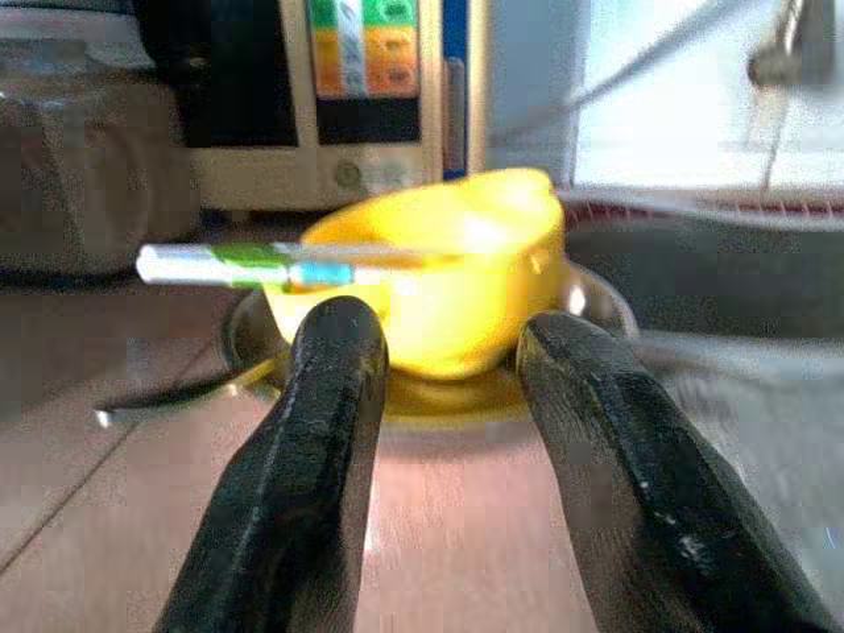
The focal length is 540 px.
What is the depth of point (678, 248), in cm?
45.6
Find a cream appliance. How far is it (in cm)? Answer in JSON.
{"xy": [321, 104], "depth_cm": 34.9}
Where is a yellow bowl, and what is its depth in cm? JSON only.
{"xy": [452, 317], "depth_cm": 17.8}
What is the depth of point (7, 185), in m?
0.28
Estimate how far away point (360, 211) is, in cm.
25.3
